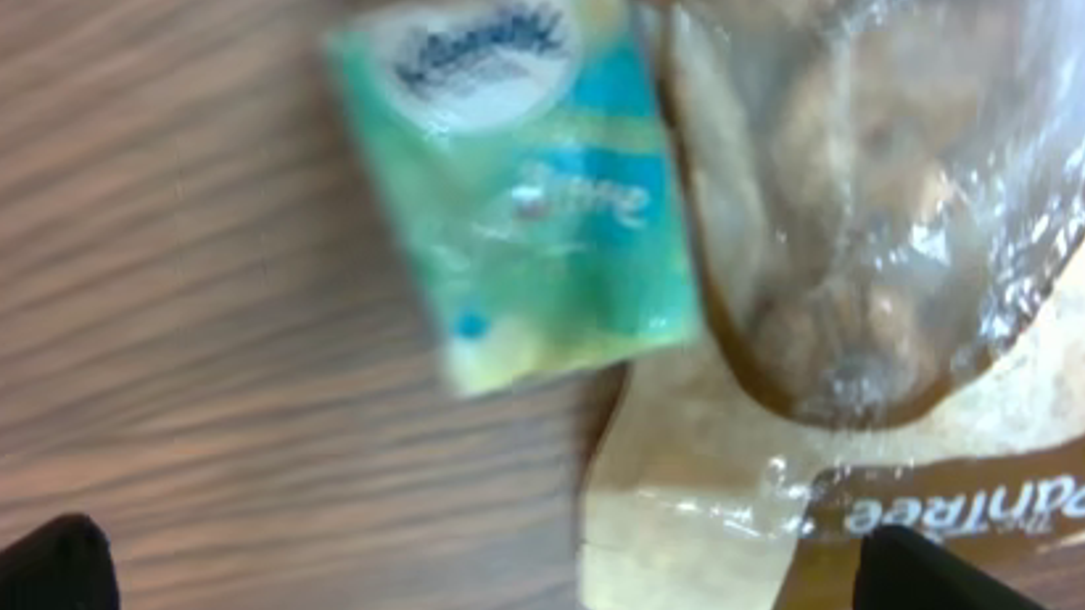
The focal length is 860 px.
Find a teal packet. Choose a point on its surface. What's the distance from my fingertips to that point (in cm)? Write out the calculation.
Where the fingertips would meet: pixel (503, 564), depth ≈ 9.5 cm
Teal packet: pixel (492, 69), depth ≈ 14.4 cm
Ahead = object depth − fingertip depth = 14.4 − 9.5 = 4.9 cm
Right of the fingertips ≈ -0.2 cm
Down from the fingertips ≈ -6.5 cm
Straight-line distance = √(ahead² + right² + down²) = √(4.9² + (-0.2)² + (-6.5)²) = 8.1 cm
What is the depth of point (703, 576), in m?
0.193
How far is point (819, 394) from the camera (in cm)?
16.8
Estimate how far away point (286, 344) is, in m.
0.194
